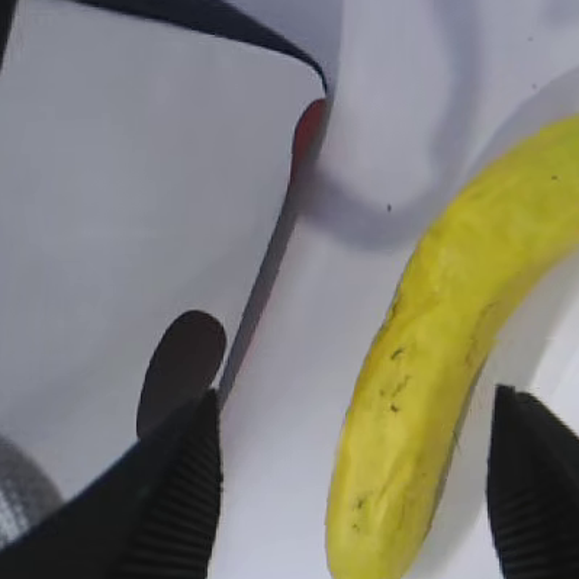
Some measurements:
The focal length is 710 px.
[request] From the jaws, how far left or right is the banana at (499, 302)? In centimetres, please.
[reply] About 4.4cm right.
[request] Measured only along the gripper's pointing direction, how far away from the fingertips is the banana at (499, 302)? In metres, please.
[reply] 0.083m along the approach axis.
